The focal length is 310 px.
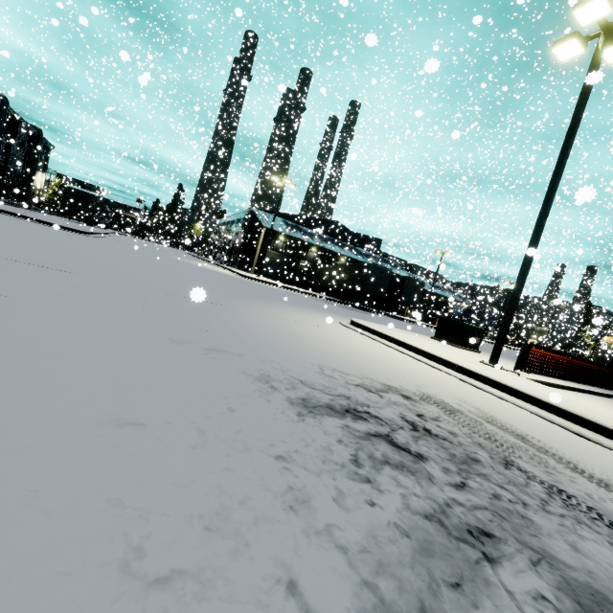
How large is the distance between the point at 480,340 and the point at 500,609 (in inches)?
536

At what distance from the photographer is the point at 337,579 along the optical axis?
1.27 meters

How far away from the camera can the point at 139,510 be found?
1.32 metres

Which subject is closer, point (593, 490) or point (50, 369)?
point (50, 369)

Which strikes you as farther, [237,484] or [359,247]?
[359,247]

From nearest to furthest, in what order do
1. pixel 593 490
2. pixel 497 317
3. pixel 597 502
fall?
pixel 597 502, pixel 593 490, pixel 497 317

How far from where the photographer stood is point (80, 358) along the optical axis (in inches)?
102

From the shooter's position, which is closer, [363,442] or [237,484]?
[237,484]

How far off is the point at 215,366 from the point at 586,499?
142 inches

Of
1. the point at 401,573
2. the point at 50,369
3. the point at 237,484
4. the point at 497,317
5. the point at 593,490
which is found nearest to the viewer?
the point at 401,573

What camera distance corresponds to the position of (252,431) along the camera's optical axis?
2.22m

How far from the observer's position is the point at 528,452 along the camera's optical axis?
11.2ft

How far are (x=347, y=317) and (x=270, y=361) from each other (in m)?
11.8

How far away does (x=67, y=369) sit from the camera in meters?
2.33

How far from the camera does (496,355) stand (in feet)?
29.9

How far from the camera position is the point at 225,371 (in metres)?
3.26

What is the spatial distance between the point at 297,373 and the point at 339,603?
276 cm

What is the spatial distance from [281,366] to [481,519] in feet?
8.33

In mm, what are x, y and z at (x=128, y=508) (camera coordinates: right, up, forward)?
(-764, -867, 1317)

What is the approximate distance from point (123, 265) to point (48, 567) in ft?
35.0

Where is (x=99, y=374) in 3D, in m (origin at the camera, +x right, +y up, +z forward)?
(-1.62, -0.53, 2.39)

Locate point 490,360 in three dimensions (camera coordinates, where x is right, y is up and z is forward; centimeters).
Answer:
(555, -163, 923)

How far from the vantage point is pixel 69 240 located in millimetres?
13539
